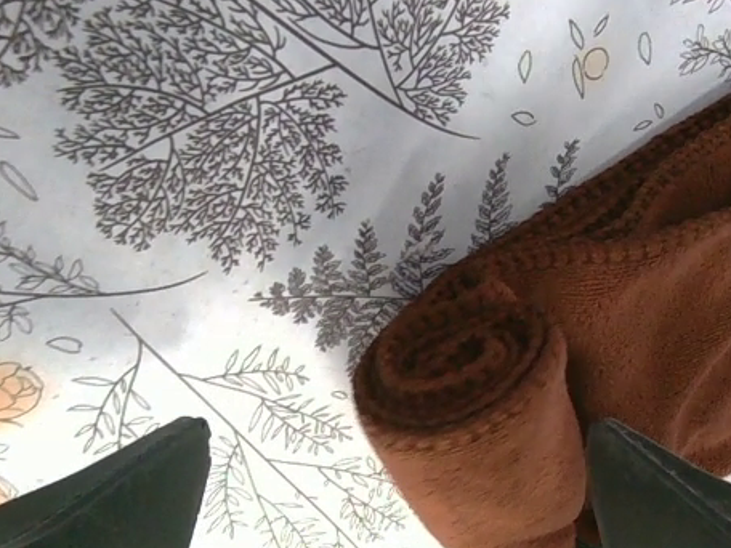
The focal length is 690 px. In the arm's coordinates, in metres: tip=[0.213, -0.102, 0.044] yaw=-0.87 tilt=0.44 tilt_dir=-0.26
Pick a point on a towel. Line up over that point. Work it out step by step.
Towel: at (720, 258)
Where the gripper would land: (367, 381)
Error right in the picture: about 0.109 m
Error up in the picture: about 0.009 m
Picture right, in the arm's axes = (cos(yaw), sin(yaw)) = (cos(-0.87), sin(-0.87)) = (0.645, -0.764)
Picture up, in the arm's axes = (-sin(yaw), cos(yaw)) = (0.764, 0.645)
Move = error right * picture right + error up * picture up = 0.109 * (0.645, -0.764) + 0.009 * (0.764, 0.645) = (0.077, -0.077) m
Target = tip + move = (0.213, -0.102) + (0.077, -0.077) = (0.290, -0.179) m
Length of the move = sqrt(0.077^2 + (-0.077)^2) = 0.109 m
Lined up before the move (within 0.02 m)? 0.109 >= 0.02, so no
